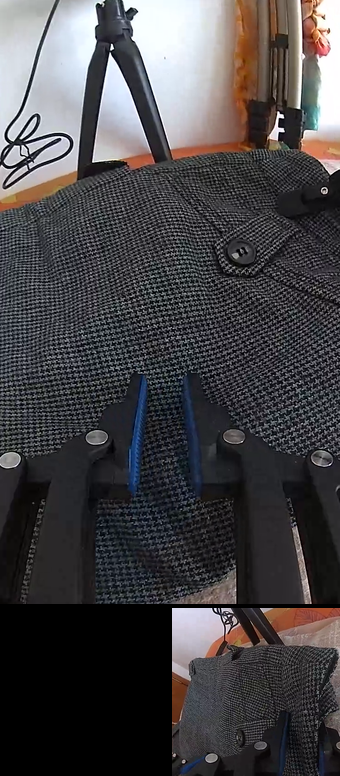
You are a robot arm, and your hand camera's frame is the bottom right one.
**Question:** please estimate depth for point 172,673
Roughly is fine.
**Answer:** 161 cm

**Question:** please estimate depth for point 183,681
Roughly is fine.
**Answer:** 169 cm

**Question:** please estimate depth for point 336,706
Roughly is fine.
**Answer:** 12 cm

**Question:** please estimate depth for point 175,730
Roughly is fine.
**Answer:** 38 cm

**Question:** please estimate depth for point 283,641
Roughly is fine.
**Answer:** 21 cm

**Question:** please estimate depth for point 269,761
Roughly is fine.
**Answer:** 8 cm

